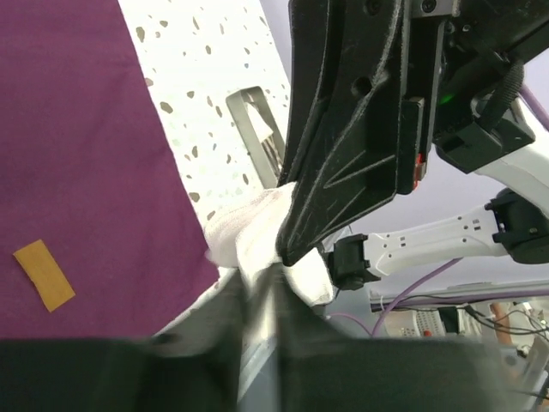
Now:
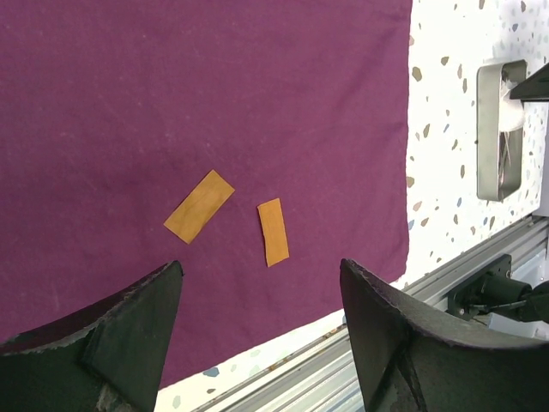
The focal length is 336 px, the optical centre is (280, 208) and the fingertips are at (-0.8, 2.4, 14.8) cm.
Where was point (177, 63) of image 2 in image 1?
out of view
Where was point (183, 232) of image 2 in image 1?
out of view
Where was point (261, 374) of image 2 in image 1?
out of view
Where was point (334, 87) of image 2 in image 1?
[74, 126]
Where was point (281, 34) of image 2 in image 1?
out of view
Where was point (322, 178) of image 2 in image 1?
[90, 210]
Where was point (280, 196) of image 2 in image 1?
[41, 237]
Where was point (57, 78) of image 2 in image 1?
out of view
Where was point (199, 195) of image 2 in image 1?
out of view
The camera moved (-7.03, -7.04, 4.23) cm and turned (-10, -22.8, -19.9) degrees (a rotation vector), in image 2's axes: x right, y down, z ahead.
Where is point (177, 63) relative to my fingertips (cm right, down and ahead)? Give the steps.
Match in image 1: out of view, so can't triangulate
Depth ≈ 23.3 cm
Right of the camera ≈ -7.2 cm
Down from the camera ≈ -10.2 cm
Offset = (right, down, depth) - fingertips = (-7.2, -10.2, 23.3) - (-0.8, 2.4, 14.8) = (-6.4, -12.6, 8.5) cm
Between the fingers? no
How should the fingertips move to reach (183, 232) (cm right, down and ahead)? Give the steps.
Match in image 1: out of view, so can't triangulate
Depth ≈ 25.4 cm
Right of the camera = (x - centre x) * depth / focal length = (183 - 280) * 25.4 / 336 = -7.3 cm
Down from the camera = (y - centre y) * depth / focal length = (232 - 208) * 25.4 / 336 = 1.8 cm
Offset = (right, down, depth) - fingertips = (-7.3, 1.8, 25.4) - (-0.8, 2.4, 14.8) = (-6.5, -0.6, 10.6) cm
Between the fingers? no
